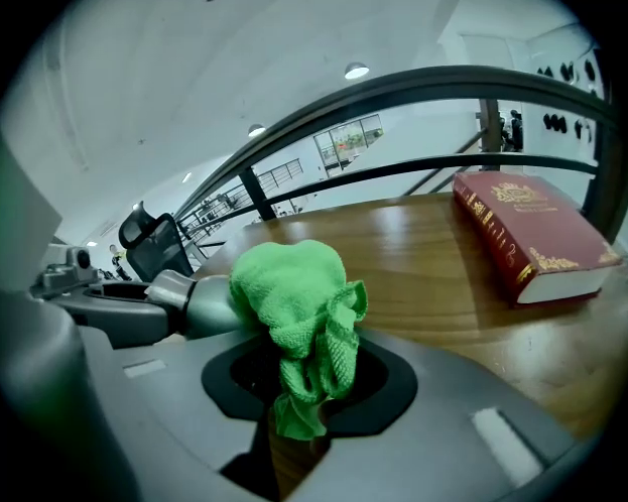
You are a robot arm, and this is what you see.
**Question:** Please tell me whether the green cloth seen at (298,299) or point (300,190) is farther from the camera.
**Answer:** Point (300,190).

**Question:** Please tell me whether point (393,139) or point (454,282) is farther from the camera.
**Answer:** Point (393,139).

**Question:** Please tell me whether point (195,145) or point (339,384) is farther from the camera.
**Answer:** Point (195,145).

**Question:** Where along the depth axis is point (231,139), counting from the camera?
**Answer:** ~3644 mm.

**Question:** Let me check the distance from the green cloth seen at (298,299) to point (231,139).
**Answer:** ~5554 mm.

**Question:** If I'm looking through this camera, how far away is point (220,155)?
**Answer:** ~3706 mm.

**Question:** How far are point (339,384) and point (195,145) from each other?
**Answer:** ~5084 mm.

